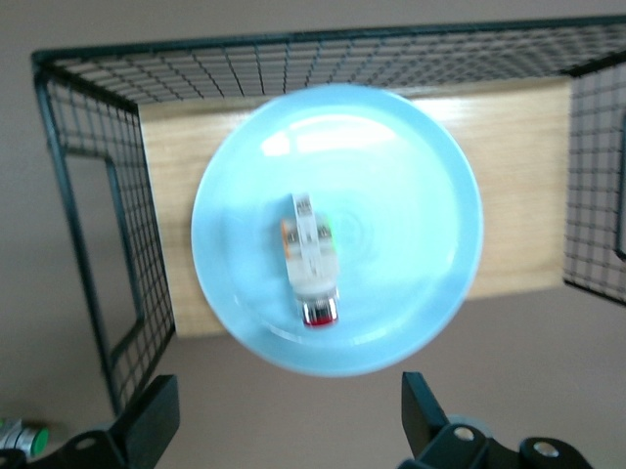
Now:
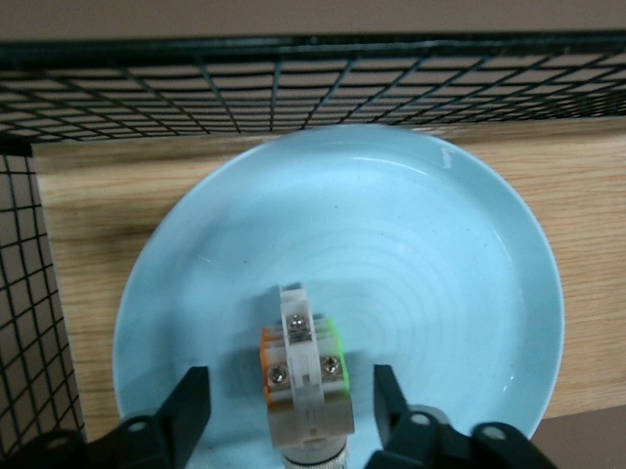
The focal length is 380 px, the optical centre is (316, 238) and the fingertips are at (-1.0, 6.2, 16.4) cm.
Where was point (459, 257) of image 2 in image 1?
[412, 174]
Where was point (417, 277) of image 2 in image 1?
[383, 188]
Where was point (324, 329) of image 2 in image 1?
[320, 216]
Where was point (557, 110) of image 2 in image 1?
[488, 74]
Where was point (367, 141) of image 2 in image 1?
[345, 96]
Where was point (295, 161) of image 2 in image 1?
[299, 110]
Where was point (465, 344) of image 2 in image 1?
[418, 233]
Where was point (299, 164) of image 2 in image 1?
[302, 112]
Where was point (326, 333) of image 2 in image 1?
[322, 217]
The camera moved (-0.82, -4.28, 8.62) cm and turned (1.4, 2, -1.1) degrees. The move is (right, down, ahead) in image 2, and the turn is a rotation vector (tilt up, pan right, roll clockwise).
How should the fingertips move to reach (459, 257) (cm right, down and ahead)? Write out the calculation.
Same point in image 1: (412, 174)
Lens distortion: small
Corrected for the turn = (412, 174) rotated by (-1.4, -2, 1.1) degrees = (399, 186)
Disparity in y = 186 - 257 = -71 px
Pixels from centre = 186 - 238 = -52 px
Depth = (focal length * move down - pixels from centre * move ahead) / disparity = (380 * (-4.28) - (-52) * 8.62) / (-71) = (-1626.4 - (-448.24)) / (-71) = -1178.16 / (-71) = 16.6 cm
Right of the camera = (x - centre x) * depth / focal length = (459 - 316) * 16.6 / 380 = 6.2 cm
Down from the camera = (y - centre y) * depth / focal length = (257 - 238) * 16.6 / 380 = 0.8 cm
From the fingertips = (right, down, depth) - fingertips = (6.2, 0.8, 16.6) - (-1.0, 6.2, 16.4) = (7.2, -5.4, 0.2) cm
Between the fingers? no
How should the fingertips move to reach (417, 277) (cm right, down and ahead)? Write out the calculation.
Same point in image 1: (383, 188)
Lens distortion: small
Corrected for the turn = (383, 188) rotated by (-1.4, -2, 1.1) degrees = (370, 199)
Disparity in y = 199 - 277 = -78 px
Pixels from centre = 199 - 238 = -39 px
Depth = (focal length * move down - pixels from centre * move ahead) / disparity = (380 * (-4.28) - (-39) * 8.62) / (-78) = (-1626.4 - (-336.18)) / (-78) = -1290.22 / (-78) = 16.5 cm
Right of the camera = (x - centre x) * depth / focal length = (417 - 316) * 16.5 / 380 = 4.4 cm
Down from the camera = (y - centre y) * depth / focal length = (277 - 238) * 16.5 / 380 = 1.7 cm
From the fingertips = (right, down, depth) - fingertips = (4.4, 1.7, 16.5) - (-1.0, 6.2, 16.4) = (5.4, -4.5, 0.1) cm
Between the fingers? no
